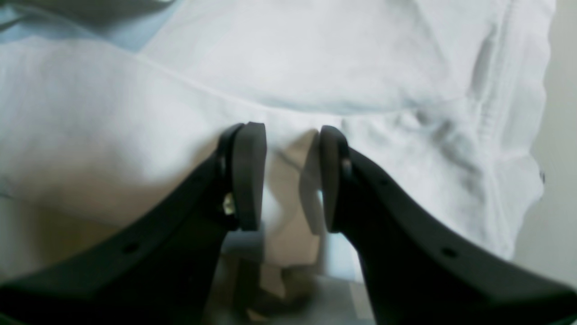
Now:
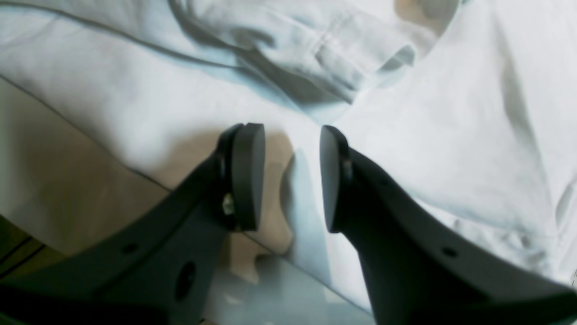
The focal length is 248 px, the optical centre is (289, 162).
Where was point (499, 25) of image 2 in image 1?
out of view
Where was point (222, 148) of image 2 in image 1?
on the gripper
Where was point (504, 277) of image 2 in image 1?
on the gripper
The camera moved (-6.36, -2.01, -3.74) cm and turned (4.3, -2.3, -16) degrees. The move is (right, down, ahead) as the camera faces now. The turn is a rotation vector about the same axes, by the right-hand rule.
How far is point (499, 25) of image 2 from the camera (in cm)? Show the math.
Same point in image 1: out of view, so can't triangulate
Depth by eye ≈ 16.8 cm
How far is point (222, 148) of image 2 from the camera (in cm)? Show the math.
Same point in image 1: it moves with the camera, so can't triangulate
Depth by eye ≈ 8.9 cm
